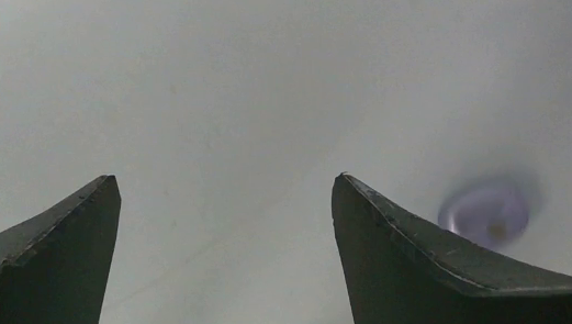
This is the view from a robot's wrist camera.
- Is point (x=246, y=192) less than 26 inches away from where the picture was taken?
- yes
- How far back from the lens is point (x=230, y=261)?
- around 15 inches
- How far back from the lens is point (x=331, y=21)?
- around 15 inches
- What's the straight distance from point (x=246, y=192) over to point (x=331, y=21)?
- around 6 inches
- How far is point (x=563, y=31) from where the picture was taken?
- around 15 inches
